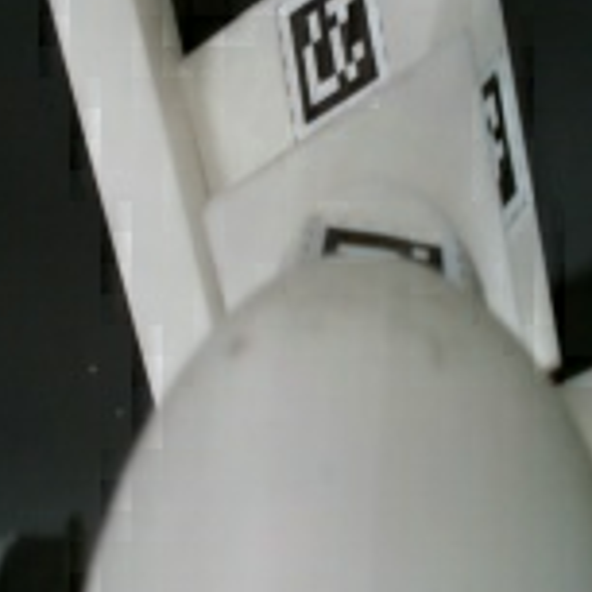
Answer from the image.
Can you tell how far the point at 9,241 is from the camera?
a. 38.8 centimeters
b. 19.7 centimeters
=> b. 19.7 centimeters
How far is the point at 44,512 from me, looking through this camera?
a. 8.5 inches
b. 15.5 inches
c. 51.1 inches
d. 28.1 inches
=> a. 8.5 inches
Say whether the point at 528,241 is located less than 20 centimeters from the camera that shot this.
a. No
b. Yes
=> b. Yes
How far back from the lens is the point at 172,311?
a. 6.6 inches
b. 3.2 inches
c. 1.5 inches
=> a. 6.6 inches
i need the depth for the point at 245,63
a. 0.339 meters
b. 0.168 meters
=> b. 0.168 meters
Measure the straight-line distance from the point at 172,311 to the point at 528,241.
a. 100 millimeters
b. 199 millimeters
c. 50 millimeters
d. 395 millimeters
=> a. 100 millimeters
